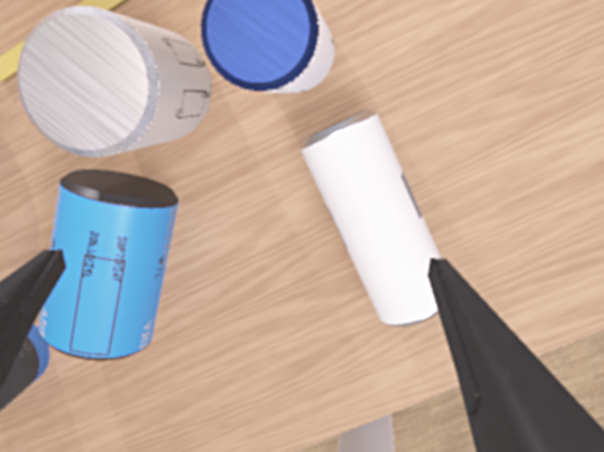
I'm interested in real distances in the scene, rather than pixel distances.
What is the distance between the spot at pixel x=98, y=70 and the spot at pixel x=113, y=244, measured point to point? approx. 0.11 m
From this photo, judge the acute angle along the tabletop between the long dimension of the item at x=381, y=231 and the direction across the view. approx. 65 degrees
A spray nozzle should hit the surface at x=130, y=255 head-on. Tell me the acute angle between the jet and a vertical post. approx. 40 degrees
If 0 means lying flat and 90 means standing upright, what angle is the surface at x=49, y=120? approx. 1 degree
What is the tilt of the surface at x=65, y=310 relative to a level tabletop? approx. 13 degrees
